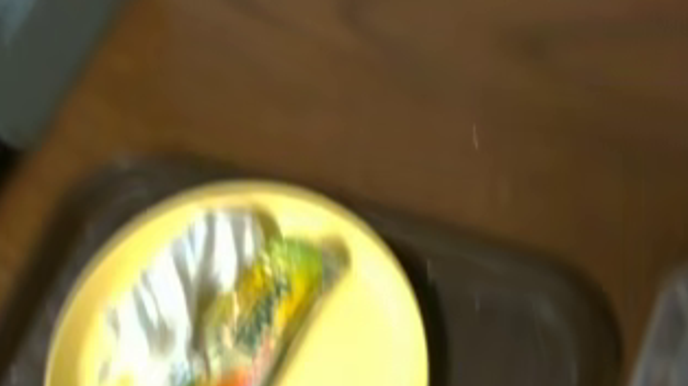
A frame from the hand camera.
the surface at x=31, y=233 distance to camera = 40.0 cm.
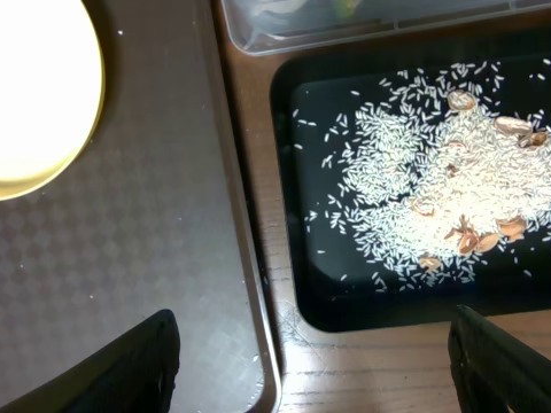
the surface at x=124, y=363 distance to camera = 7.2 cm.
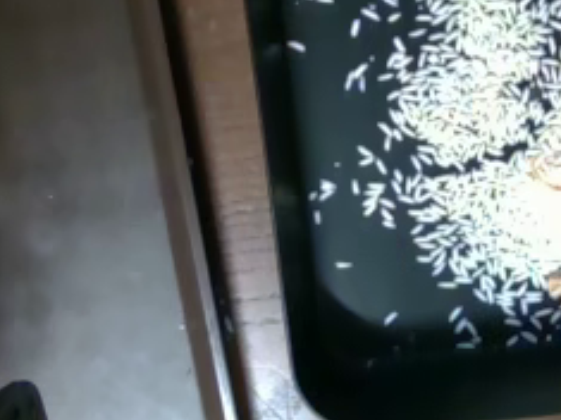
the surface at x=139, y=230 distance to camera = 29.3 cm.
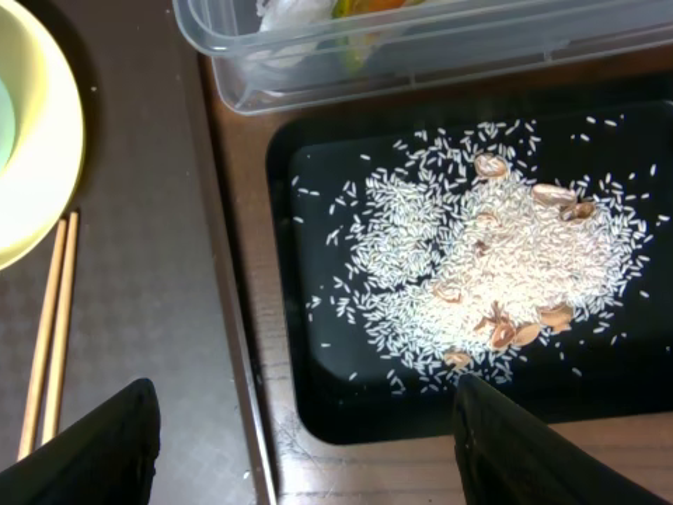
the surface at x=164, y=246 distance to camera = 28.6 cm.
